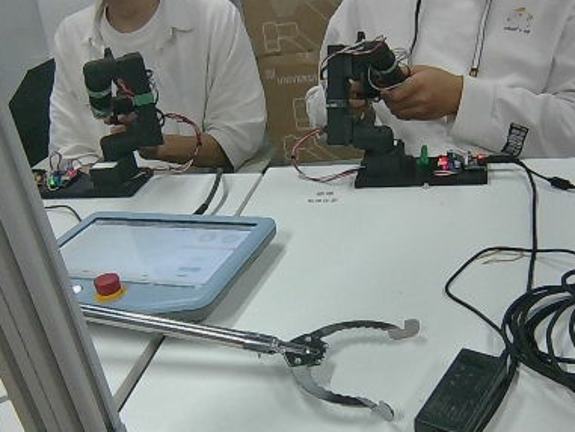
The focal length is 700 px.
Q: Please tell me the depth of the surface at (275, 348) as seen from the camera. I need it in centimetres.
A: 69.9 cm
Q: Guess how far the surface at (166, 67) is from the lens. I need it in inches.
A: 57.3 in
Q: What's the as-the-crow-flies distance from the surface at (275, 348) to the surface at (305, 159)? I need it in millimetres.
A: 584 mm
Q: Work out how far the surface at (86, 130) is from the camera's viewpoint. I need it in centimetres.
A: 152.1 cm
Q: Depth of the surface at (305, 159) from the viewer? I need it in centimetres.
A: 123.4 cm
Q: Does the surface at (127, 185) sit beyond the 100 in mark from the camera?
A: no
